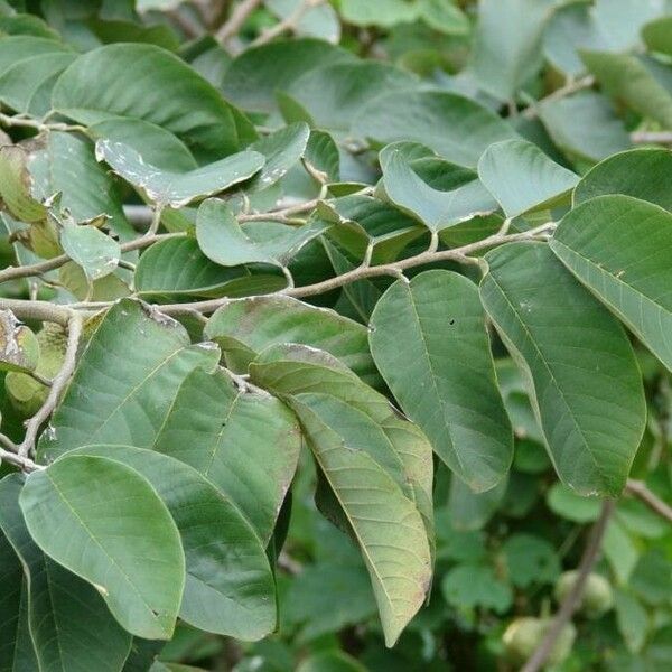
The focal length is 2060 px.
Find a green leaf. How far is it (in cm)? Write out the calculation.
Position in the image: (364, 470)
Opposite edges: (304, 347), (422, 600)
Apparent size = sqrt((422 - 304)^2 + (600 - 347)^2) = 279 px
True size: about 10.1 cm
Depth = focal length * true size / apparent size = 2060 * 10.1 / 279 = 74.6 cm
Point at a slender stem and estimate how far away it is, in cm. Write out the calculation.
Position in the image: (55, 385)
Opposite edges: (24, 457), (82, 317)
Apparent size = sqrt((82 - 24)^2 + (457 - 317)^2) = 152 px
True size: about 5.5 cm
Depth = focal length * true size / apparent size = 2060 * 5.5 / 152 = 74.5 cm
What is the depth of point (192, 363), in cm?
75.2
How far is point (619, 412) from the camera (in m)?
0.78
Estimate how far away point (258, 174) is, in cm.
90.3
